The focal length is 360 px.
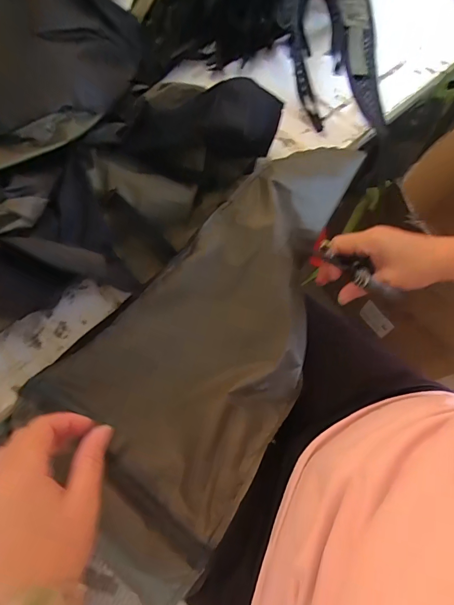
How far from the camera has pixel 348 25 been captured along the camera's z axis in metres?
0.60

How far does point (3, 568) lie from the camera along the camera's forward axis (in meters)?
0.19

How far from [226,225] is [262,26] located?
0.36 m

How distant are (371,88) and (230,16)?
0.756ft

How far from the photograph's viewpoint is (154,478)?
0.34m

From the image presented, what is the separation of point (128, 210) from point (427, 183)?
3.266ft

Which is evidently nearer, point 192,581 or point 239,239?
point 192,581

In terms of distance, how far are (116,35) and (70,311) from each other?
323mm

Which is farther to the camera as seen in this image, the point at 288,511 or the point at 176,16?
the point at 176,16

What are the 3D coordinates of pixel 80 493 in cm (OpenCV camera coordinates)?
(-9.9, 12.9, 23.9)

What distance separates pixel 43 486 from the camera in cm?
22.7

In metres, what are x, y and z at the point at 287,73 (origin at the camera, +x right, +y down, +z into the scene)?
(0.091, -0.344, 0.547)

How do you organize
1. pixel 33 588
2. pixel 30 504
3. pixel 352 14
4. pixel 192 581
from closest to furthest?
1. pixel 33 588
2. pixel 30 504
3. pixel 192 581
4. pixel 352 14

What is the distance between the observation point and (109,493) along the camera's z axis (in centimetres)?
32.3

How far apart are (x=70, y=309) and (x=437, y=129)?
1.14m

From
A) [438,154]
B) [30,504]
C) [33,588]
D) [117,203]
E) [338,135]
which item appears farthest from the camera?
[438,154]

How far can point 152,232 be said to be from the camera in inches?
15.43

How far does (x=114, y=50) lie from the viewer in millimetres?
413

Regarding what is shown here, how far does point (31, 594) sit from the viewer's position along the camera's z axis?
0.19m

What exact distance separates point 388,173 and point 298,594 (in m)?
1.16

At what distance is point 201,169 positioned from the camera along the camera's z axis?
0.44 m

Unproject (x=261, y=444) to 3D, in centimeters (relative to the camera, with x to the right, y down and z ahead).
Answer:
(3.4, 14.3, 35.8)

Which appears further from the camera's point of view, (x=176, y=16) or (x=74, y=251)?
(x=176, y=16)
